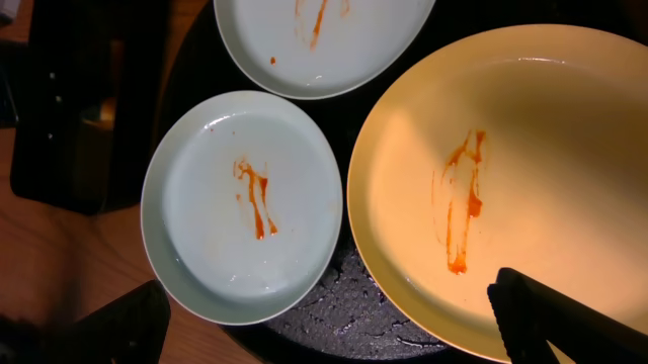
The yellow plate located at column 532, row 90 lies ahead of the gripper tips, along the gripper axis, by 12.4 centimeters.
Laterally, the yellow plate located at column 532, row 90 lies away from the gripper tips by 12.3 centimeters right.
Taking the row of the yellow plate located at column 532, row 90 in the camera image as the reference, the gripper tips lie below it.
